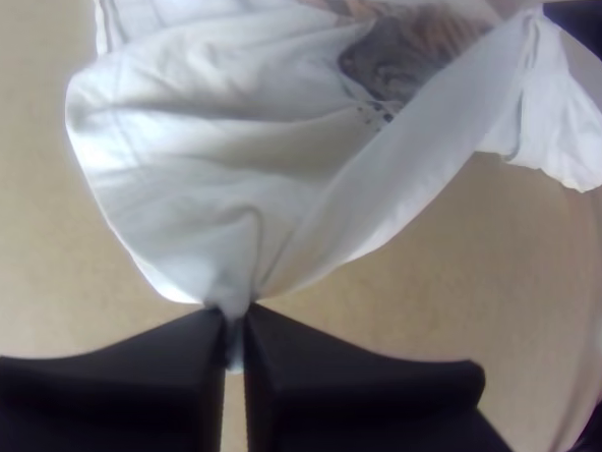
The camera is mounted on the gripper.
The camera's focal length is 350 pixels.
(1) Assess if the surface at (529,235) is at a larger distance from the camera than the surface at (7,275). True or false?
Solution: true
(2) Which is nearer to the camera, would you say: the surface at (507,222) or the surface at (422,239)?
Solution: surface at (422,239)
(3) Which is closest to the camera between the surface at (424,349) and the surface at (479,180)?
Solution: surface at (424,349)
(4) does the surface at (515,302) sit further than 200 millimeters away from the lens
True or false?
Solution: true
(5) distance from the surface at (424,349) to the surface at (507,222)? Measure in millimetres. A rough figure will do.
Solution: 161
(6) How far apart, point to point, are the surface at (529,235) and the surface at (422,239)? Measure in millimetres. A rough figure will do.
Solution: 166
